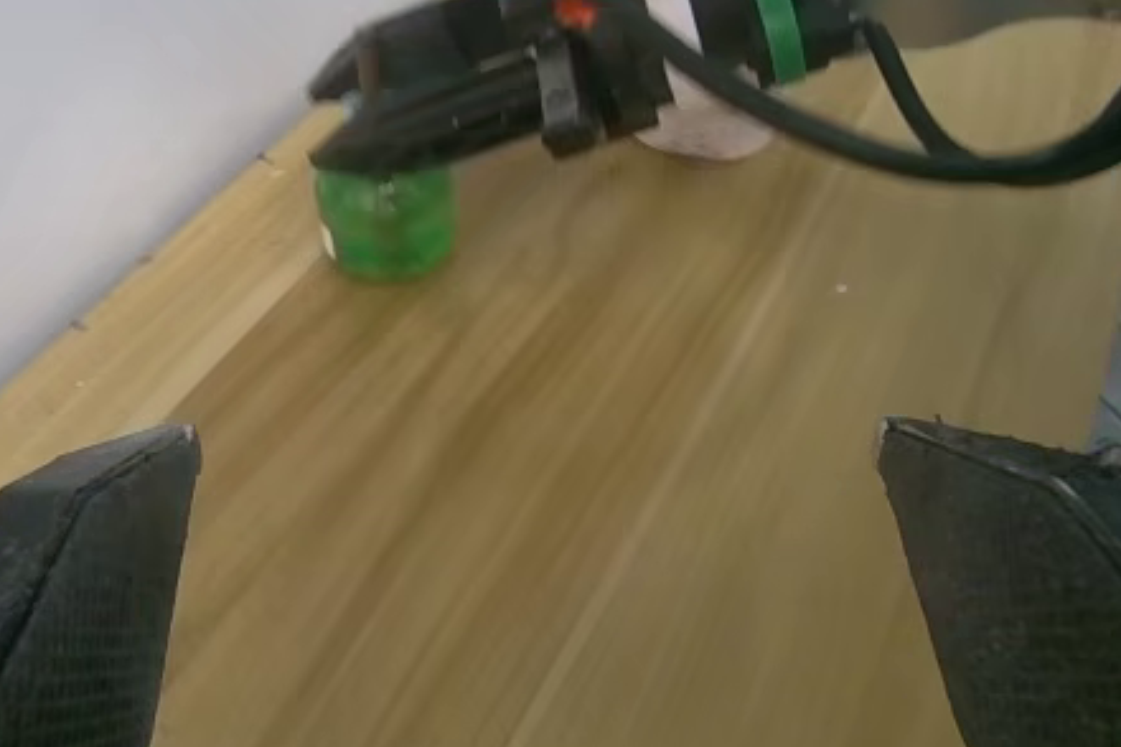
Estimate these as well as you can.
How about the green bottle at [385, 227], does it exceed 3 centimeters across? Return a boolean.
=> True
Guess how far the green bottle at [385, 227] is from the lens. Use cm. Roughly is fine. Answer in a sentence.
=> The camera sees the green bottle at [385, 227] at a depth of 31 centimeters.
